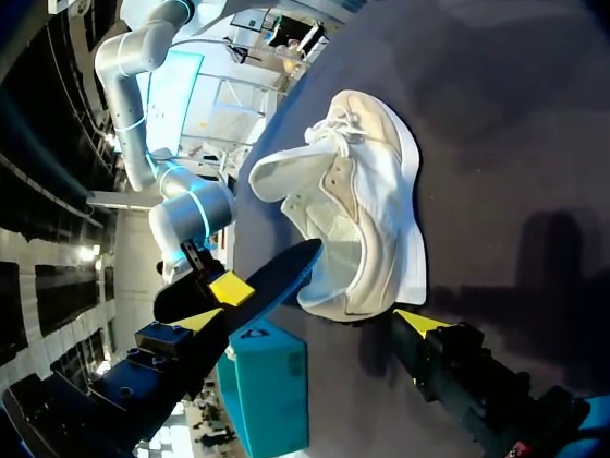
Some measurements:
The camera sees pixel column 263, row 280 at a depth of 20 cm.
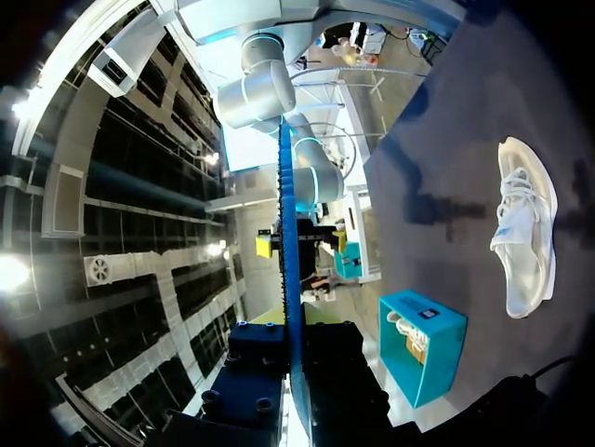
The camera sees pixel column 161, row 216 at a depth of 473 cm.
